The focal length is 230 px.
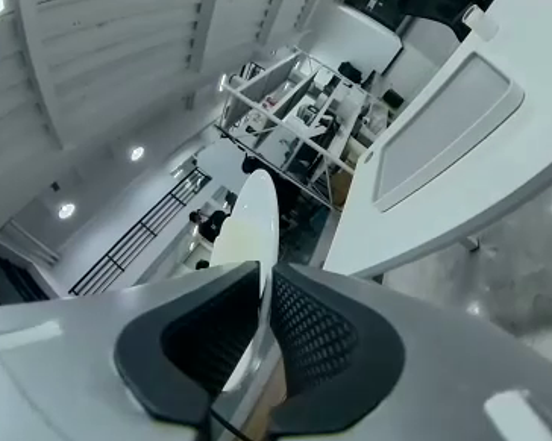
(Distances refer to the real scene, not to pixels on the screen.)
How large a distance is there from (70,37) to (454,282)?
2624 mm

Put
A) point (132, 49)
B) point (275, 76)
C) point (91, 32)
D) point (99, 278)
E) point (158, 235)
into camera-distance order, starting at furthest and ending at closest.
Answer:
point (158, 235)
point (99, 278)
point (275, 76)
point (132, 49)
point (91, 32)

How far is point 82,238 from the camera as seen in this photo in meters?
5.369

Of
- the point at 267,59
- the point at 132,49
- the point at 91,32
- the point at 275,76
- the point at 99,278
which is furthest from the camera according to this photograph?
the point at 99,278

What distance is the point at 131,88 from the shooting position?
5.759 ft

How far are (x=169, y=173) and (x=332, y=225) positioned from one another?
6.585 meters

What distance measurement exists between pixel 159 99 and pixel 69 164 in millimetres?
1122

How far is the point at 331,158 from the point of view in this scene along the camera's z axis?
184.6 centimetres

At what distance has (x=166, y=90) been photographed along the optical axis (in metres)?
2.026

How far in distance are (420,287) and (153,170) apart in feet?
25.410

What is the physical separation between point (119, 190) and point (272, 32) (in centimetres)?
597.5

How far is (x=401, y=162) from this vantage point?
45.7 cm

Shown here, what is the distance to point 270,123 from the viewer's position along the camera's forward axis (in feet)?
6.455

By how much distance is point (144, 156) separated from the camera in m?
6.323

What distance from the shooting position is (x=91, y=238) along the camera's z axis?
5487 mm

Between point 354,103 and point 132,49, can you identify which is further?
point 354,103

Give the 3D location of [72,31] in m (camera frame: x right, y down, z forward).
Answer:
(-1.400, -1.145, 0.839)

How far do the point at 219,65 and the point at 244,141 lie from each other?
129.3 cm

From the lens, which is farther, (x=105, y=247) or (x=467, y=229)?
(x=105, y=247)

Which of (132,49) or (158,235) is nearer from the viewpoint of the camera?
(132,49)

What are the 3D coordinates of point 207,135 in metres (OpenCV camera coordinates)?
(-2.552, -3.013, 7.667)

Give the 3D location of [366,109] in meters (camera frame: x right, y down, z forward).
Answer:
(1.209, -1.393, 2.614)

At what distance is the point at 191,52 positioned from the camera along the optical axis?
204.6 centimetres
